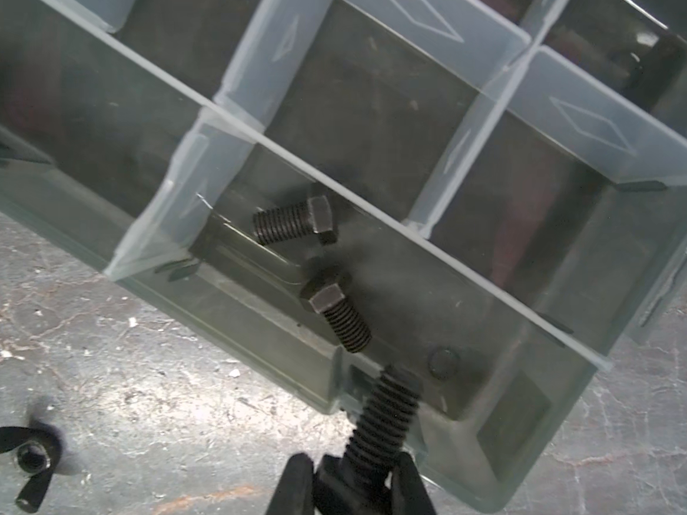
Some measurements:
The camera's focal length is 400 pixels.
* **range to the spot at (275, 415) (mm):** 192
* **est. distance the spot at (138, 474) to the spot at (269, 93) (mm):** 181
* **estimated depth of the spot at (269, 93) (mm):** 155
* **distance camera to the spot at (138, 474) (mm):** 198
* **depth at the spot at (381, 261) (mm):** 180
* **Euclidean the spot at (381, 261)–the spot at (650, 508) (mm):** 175
